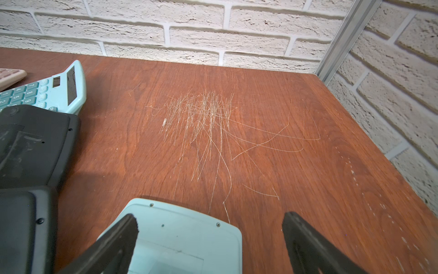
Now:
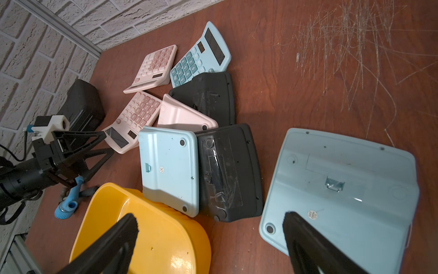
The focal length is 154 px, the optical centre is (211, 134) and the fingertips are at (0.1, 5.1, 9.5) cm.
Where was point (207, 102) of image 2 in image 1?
[7, 147]
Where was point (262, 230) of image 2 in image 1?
out of view
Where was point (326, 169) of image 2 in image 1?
[151, 264]
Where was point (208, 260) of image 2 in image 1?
out of view
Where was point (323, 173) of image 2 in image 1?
[144, 271]
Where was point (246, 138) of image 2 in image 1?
[36, 215]
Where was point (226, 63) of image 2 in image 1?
[75, 105]
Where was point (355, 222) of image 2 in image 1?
out of view
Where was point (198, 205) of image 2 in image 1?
out of view
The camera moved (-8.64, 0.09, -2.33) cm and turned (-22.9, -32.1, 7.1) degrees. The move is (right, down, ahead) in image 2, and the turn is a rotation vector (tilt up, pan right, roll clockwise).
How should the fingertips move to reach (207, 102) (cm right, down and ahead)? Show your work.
Match in image 1: (7, 147)
Lens distortion: small
With the camera's turn undone = (7, 147) rotated by (22.9, 32.1, -7.1) degrees = (150, 102)
Parallax in x = 150 − 207 = -57 px
Pixels from centre = 150 − 211 = -61 px
Depth = (focal length × move right − pixels from centre × move ahead) ÷ parallax = (154 × (-8.64) − (-61) × (-2.33)) ÷ (-57) = (-1330.56 − 142.13) ÷ (-57) = -1472.69 ÷ (-57) = 25.8 cm
Right of the camera ≈ -0.7 cm
Down from the camera ≈ -5.0 cm
Offset = (right, down, depth) − fingertips = (-0.7, -5.0, 25.8) − (0.1, 5.1, 9.5) = (-0.8, -10.1, 16.3) cm
If I closed now, would that point be between the fingertips? no
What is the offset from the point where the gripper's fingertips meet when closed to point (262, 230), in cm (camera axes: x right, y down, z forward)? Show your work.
Match in image 1: out of view, so can't triangulate
Depth by eye ≈ 19.4 cm
Right of the camera ≈ 6.5 cm
Down from the camera ≈ 11.3 cm
Offset = (right, down, depth) − fingertips = (6.5, 11.3, 19.4) − (0.1, 5.1, 9.5) = (6.4, 6.2, 9.9) cm
If I closed now, would that point be between the fingertips? no
